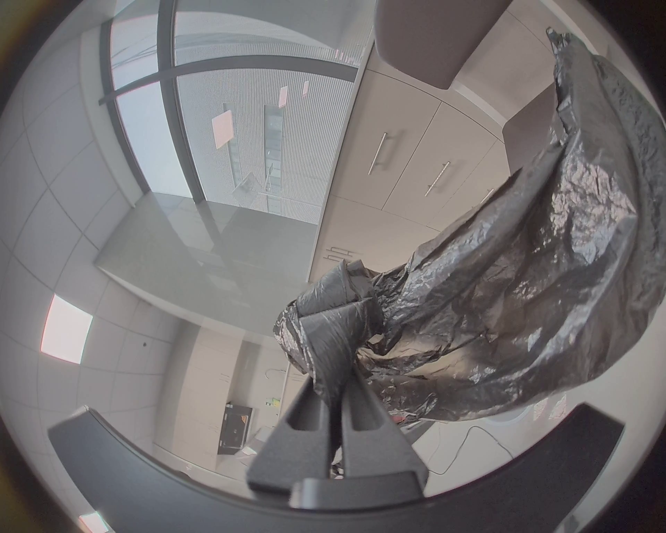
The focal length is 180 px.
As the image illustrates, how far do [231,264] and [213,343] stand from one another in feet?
5.970

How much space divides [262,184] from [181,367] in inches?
117.15

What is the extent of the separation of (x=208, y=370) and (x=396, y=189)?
3.042 meters

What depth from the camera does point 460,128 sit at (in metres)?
0.372

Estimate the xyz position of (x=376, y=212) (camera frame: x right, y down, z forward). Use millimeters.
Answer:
(182, -232, 718)

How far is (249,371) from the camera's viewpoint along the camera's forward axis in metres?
2.389

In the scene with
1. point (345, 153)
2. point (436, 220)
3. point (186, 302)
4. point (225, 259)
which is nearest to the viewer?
point (345, 153)

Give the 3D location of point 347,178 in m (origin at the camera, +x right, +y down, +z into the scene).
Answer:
(0.051, -0.323, 0.608)

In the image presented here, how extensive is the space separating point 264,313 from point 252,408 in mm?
2201

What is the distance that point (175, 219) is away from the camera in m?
1.300

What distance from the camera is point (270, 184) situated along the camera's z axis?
4.293ft

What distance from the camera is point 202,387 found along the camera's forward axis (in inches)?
74.70

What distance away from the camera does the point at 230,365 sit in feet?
7.107

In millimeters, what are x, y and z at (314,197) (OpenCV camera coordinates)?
(-148, -561, 1370)

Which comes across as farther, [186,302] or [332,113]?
[186,302]

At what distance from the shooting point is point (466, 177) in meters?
0.496

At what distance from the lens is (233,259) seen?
4.181ft

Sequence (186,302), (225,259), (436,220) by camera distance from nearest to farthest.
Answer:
(436,220), (186,302), (225,259)

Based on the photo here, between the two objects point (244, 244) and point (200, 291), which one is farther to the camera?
point (244, 244)

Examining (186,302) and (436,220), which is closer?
(436,220)

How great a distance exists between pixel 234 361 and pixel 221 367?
0.213m

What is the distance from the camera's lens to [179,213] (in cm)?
134.6

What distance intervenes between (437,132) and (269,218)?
4.725 ft
